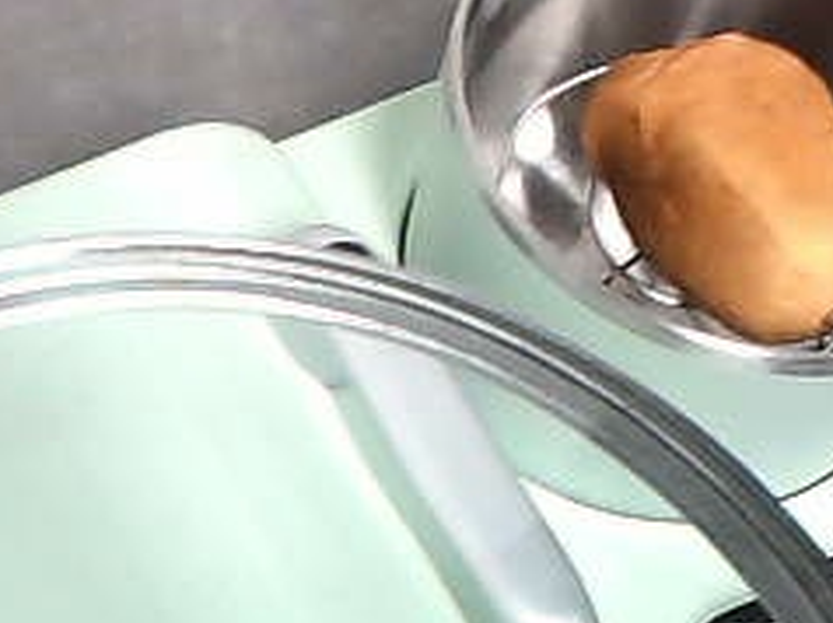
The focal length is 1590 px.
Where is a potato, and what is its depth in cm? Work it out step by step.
Pixel: (729, 162)
Edge pixels: (665, 51), (829, 328)
Size in pixels = √((829 − 665)² + (328 − 51)²) = 322 px
Physical size ≈ 8.4 cm
Distance = focal length × physical size / size in pixels = 1590 × 8.4 / 322 = 41.5 cm
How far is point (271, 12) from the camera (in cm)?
58.8
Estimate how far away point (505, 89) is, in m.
0.443
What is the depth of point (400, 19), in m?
0.589
